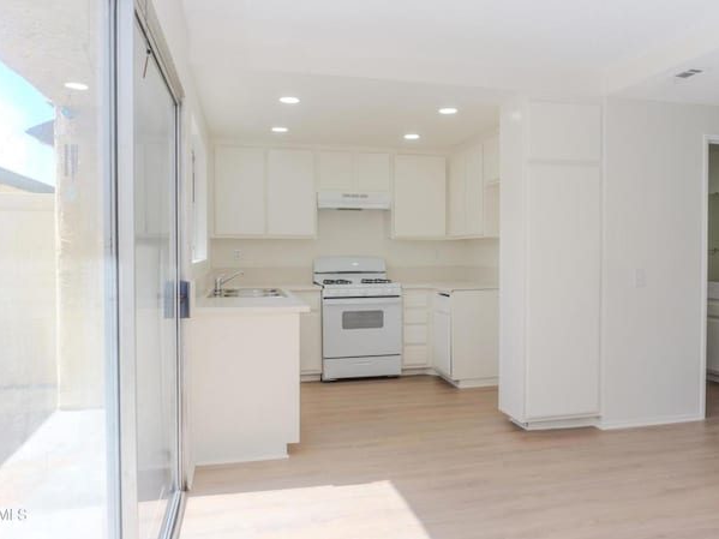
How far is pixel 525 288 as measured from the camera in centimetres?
325

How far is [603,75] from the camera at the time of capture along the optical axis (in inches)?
130

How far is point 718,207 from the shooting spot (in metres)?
5.06

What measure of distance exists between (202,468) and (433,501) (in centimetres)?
122

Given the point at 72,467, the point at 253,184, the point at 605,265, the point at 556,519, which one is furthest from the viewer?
the point at 253,184

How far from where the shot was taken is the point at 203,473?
2659mm

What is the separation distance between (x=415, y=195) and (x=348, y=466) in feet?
9.89

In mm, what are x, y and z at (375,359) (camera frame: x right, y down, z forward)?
(142, 823, 4703)

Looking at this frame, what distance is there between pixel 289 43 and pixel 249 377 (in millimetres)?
1841

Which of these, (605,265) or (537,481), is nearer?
(537,481)

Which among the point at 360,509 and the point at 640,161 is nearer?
the point at 360,509

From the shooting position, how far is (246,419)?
9.28 ft

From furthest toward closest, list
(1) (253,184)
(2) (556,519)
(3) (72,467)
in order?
(1) (253,184)
(2) (556,519)
(3) (72,467)

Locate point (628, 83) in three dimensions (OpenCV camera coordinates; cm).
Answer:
(163, -113, 312)

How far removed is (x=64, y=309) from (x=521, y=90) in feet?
9.61

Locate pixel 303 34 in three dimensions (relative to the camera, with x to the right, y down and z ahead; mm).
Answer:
(-301, -1252, 2736)

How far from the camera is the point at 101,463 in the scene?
1.27 m

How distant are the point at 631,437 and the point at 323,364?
8.10 feet

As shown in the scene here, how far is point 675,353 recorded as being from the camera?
3.47 m

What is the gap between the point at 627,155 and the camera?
3354 mm

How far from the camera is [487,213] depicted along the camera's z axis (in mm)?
4498

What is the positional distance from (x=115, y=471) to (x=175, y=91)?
1599mm
